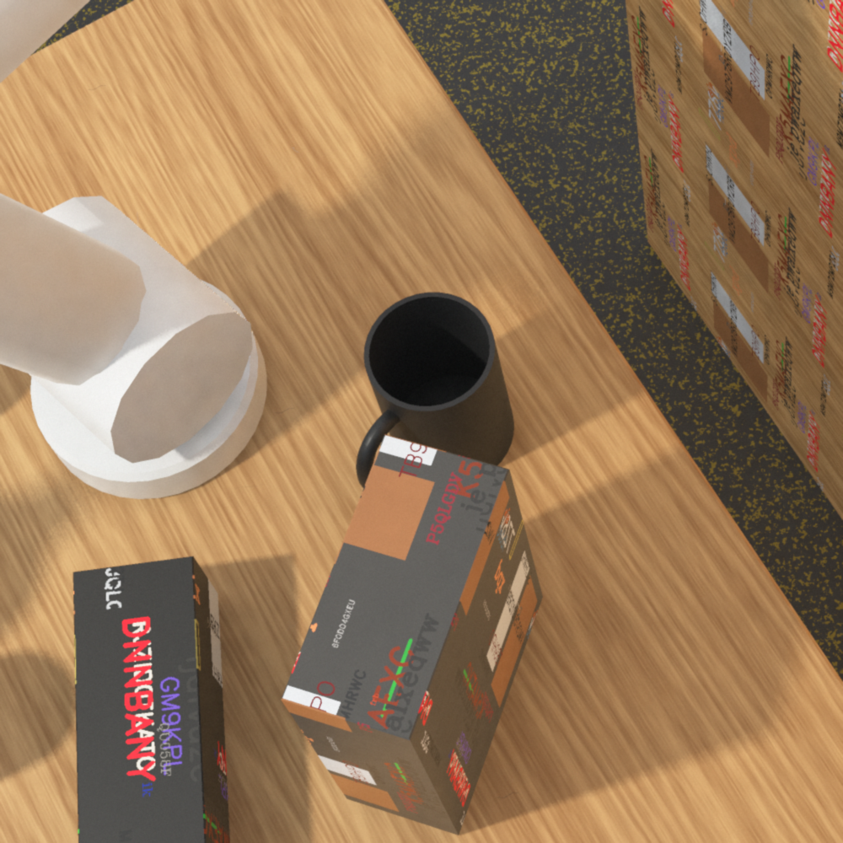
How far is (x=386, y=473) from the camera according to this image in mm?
1120

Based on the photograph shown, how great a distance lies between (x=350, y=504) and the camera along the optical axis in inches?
52.23

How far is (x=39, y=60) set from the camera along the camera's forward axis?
149.2 centimetres

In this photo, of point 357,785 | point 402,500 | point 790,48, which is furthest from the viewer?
point 790,48

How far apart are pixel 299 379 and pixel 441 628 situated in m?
0.32

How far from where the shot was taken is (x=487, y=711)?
1220 millimetres

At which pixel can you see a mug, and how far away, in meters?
[437, 370], 1.340 meters

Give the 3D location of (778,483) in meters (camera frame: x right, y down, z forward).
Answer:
(0.335, 0.058, 2.075)

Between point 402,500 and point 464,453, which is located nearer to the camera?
point 402,500

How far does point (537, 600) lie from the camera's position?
1.27 meters

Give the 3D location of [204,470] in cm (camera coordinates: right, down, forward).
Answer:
(-13.0, 3.0, 133.0)

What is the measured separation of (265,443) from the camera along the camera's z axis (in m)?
1.35

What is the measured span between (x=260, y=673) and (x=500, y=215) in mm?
329

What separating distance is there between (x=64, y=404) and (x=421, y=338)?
0.21 meters

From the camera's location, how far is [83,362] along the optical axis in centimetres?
121.0

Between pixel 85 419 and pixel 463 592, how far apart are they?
28.5 centimetres

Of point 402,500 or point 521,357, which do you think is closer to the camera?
point 402,500

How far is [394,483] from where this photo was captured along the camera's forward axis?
1117mm
